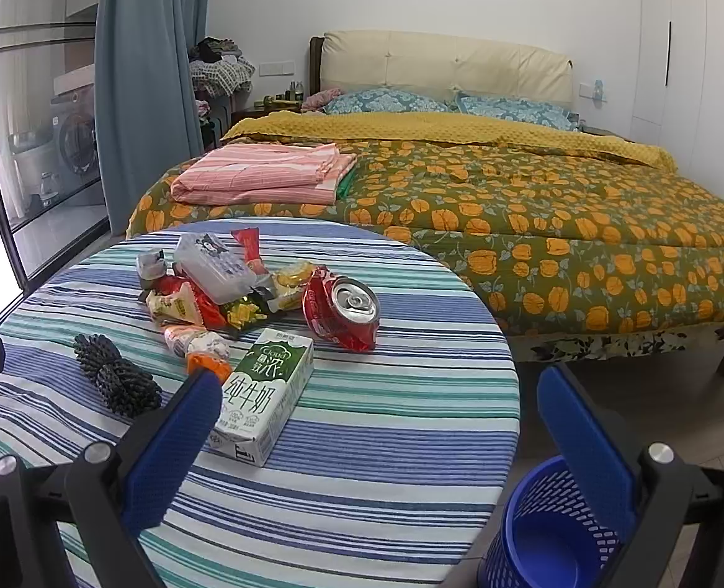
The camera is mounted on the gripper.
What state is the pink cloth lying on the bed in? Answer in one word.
Folded
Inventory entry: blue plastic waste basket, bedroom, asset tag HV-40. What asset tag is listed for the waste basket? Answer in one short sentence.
The asset tag listed for the waste basket is HV-40.
At what distance from the camera does the orange-and-white wrapper located at (198,347) appear? Report lengths in mm. Roughly is fine. Spell it out.
Three hundred thirty millimetres
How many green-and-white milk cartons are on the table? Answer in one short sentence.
There is one green-and-white milk carton on the table.
How distant is the crushed red can located at (344,312) from the green-and-white milk carton located at (265,397)? Report lengths in mm. Roughly is fine. Spell it out.
One hundred eleven millimetres
Distance of the surface at (386,3) from the lens? Report lengths in mm. Roughly is fine. Spell it out.
One thousand nine hundred forty-three millimetres
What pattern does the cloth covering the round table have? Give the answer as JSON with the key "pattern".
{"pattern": "stripes"}
